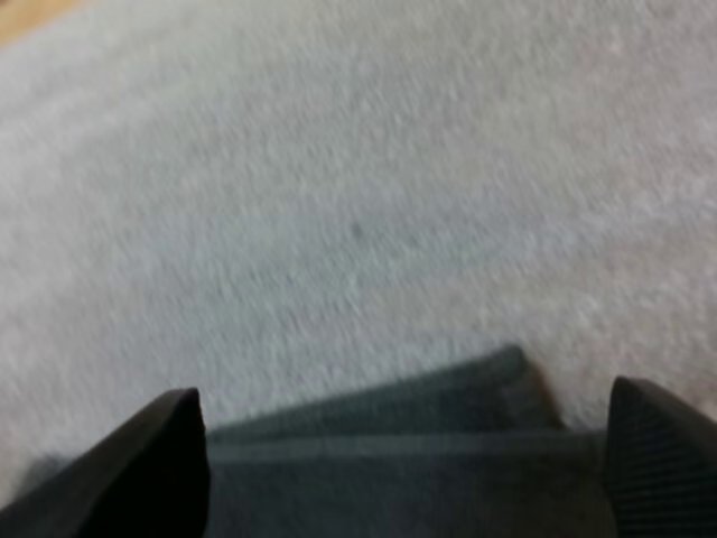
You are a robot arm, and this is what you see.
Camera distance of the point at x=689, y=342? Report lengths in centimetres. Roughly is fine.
approximately 19 centimetres
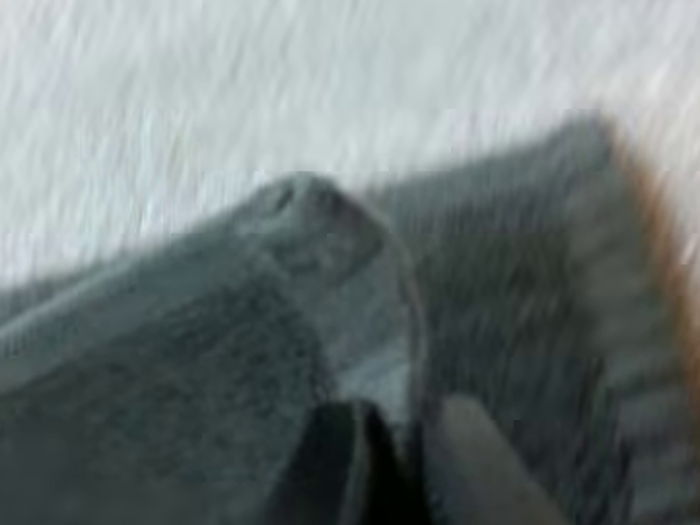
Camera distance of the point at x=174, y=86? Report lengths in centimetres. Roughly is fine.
approximately 25 centimetres
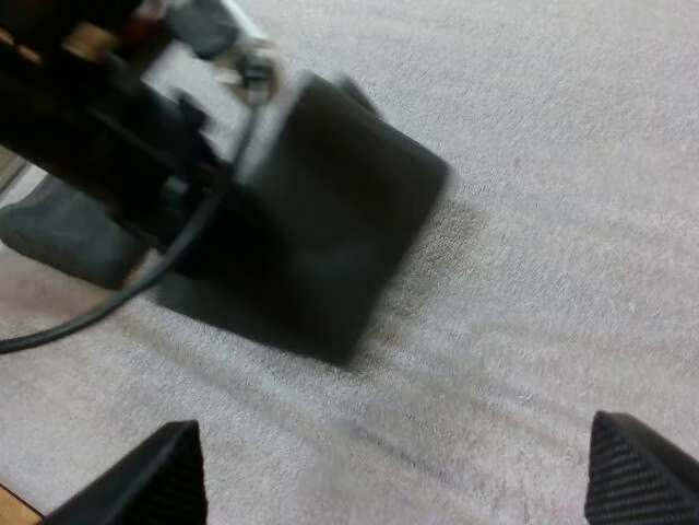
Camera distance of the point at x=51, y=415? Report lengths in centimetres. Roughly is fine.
approximately 53 centimetres
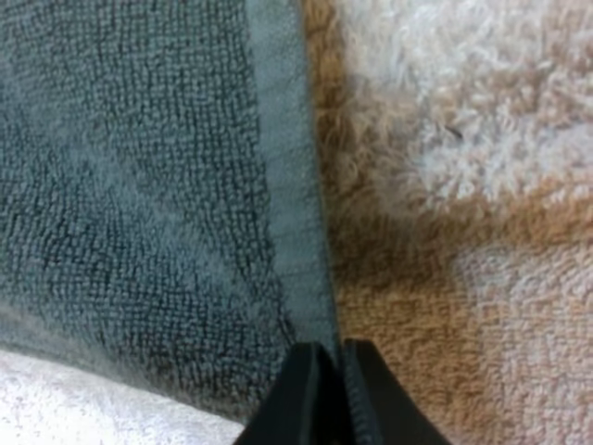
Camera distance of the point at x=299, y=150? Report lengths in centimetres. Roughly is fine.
approximately 13 centimetres
